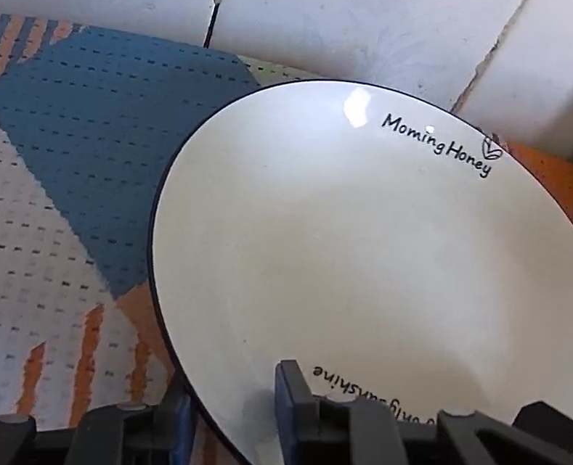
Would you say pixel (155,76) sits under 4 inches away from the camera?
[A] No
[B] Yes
A
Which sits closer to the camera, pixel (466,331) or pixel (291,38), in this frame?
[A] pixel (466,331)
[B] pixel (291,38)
A
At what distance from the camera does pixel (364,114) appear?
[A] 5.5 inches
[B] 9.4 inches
B
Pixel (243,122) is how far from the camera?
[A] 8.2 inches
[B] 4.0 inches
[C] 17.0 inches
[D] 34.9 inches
A
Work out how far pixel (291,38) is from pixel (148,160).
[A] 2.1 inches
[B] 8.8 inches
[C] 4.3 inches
C
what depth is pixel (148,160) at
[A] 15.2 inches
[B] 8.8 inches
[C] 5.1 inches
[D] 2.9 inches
B
